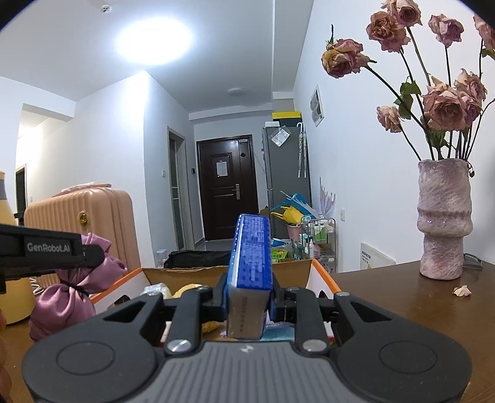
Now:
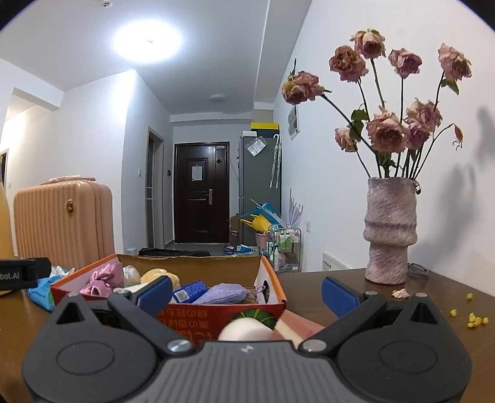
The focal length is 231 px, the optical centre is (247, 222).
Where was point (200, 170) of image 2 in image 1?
[224, 166]
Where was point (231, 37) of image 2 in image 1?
[240, 28]
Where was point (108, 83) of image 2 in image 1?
[120, 87]
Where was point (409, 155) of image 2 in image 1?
[461, 133]
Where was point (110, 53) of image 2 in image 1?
[119, 58]
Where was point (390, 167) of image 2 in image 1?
[443, 148]
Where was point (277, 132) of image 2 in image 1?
[300, 120]
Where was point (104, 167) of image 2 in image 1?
[126, 171]
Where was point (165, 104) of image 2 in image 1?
[182, 103]
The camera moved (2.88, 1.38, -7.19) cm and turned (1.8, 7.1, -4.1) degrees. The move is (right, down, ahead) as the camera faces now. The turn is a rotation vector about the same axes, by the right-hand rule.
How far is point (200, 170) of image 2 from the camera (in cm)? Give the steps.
In image 1: (224, 166)
Lens distortion: small
With the camera's turn undone = (224, 166) rotated by (-1.8, -7.1, 4.1) degrees = (199, 170)
Shift in x = 199 - 200 = -1 px, too small to triangulate
Depth ~ 464.5 cm
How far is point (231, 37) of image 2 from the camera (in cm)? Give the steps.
In image 1: (240, 28)
Lens distortion: too large to triangulate
Depth ~ 191.1 cm
